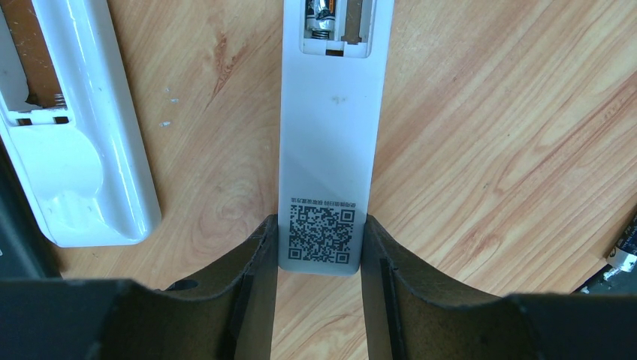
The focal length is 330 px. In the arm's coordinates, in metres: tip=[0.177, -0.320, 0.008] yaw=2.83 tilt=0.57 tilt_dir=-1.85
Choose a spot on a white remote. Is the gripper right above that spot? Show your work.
White remote: pixel (328, 135)
Where the gripper would land: (321, 221)
Error right in the image: about 0.002 m
Error up in the image: about 0.044 m
Image right, in the arm's axes = (cos(yaw), sin(yaw)) = (cos(2.83), sin(2.83)) = (-0.952, 0.307)
Image up, in the arm's axes = (-sin(yaw), cos(yaw)) = (-0.307, -0.952)
Move = error right * image right + error up * image up = 0.002 * (-0.952, 0.307) + 0.044 * (-0.307, -0.952) = (-0.015, -0.041) m
Goal = tip + move = (0.177, -0.320) + (-0.015, -0.041) = (0.162, -0.361) m
Distance to move = sqrt((-0.015)^2 + (-0.041)^2) = 0.044 m
Lined up (within 0.02 m)? 0.044 >= 0.02, so no
